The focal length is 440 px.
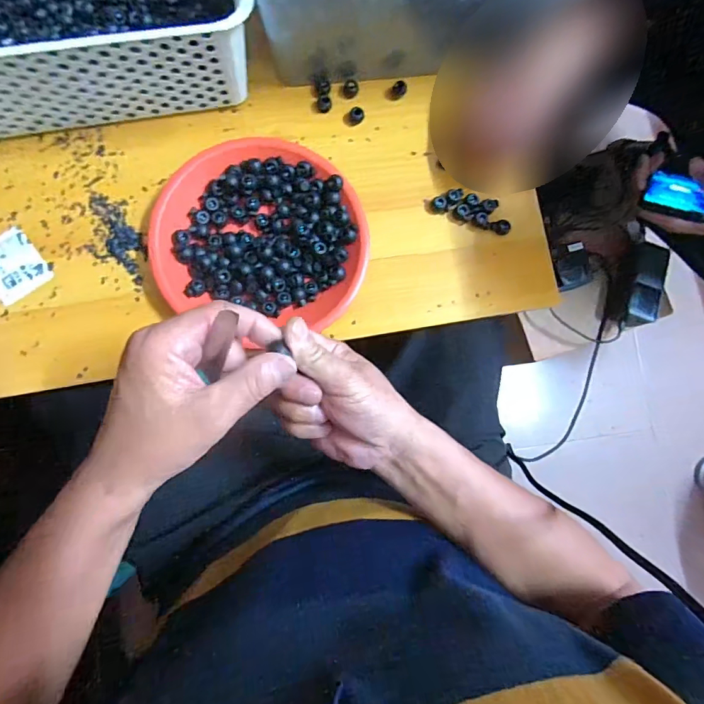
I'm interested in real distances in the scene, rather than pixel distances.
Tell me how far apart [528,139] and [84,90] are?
1.353ft

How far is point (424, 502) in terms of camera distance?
0.34 m

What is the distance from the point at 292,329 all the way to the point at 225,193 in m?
0.21

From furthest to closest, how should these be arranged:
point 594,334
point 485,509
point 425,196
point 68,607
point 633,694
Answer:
point 594,334, point 425,196, point 485,509, point 68,607, point 633,694

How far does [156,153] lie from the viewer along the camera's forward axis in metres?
0.43

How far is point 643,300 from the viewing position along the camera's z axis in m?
0.70

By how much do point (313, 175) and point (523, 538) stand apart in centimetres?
36.1

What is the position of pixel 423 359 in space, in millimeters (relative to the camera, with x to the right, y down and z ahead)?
(76, 8, 464)

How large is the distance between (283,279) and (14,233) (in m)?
0.25

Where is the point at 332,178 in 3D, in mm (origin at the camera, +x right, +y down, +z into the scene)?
(-19, -162, 409)

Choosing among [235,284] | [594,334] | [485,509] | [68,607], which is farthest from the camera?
[594,334]

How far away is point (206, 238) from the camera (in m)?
0.41

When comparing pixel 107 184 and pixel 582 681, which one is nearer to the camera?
pixel 582 681

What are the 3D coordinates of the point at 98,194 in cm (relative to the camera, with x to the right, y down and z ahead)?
(-24.2, -15.0, 41.8)

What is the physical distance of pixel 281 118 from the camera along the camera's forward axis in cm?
44.4

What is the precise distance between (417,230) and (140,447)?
323 mm

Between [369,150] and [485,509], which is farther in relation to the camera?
[369,150]

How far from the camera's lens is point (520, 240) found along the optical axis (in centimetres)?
45.1

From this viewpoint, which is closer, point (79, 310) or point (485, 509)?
point (485, 509)

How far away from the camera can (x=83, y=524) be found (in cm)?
24.4

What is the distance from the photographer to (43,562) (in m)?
0.25

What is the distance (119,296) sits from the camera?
41.0 cm

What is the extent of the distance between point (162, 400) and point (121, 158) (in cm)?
30.7
